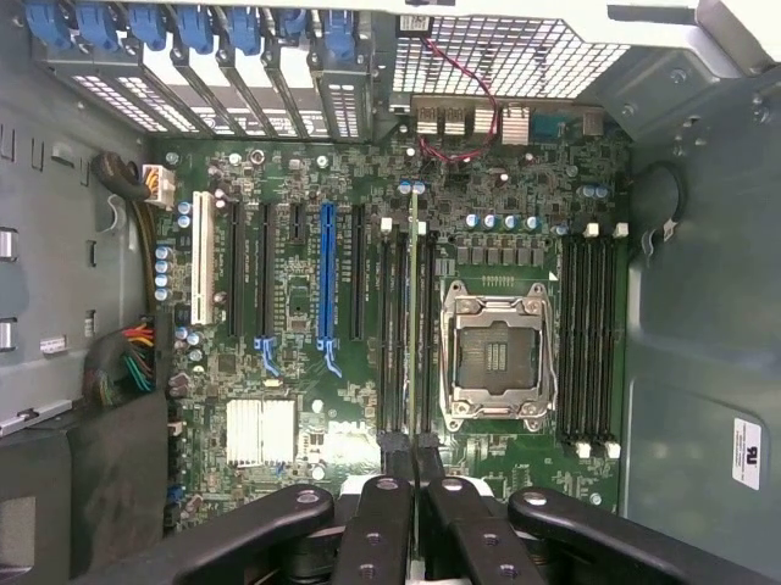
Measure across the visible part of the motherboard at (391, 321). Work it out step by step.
Real span ~ 30.6 cm
Edge pixels: (176, 331), (624, 312)
Span in the image = sqrt((624 - 176)**2 + (331 - 312)**2) = 448 px
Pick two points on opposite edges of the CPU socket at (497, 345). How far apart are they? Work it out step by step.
Real span ~ 8.4 cm
Edge pixels: (497, 296), (497, 418)
Span in the image = 418 - 296 = 122 px
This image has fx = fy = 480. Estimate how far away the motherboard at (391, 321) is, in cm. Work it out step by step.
Distance from the camera = focal length * real span / span in the image = 480 * 30.6 / 448 = 32.8 cm
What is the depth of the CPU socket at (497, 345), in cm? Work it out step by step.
Distance from the camera = focal length * real span / span in the image = 480 * 8.4 / 122 = 33.0 cm
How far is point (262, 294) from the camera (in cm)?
32.1
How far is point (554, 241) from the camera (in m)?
0.332
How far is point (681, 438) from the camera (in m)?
0.278
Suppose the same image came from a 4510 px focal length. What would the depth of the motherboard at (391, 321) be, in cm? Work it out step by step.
Distance from the camera = focal length * real span / span in the image = 4510 * 30.6 / 448 = 308.0 cm
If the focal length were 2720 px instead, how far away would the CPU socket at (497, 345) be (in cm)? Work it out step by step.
Distance from the camera = focal length * real span / span in the image = 2720 * 8.4 / 122 = 187.3 cm
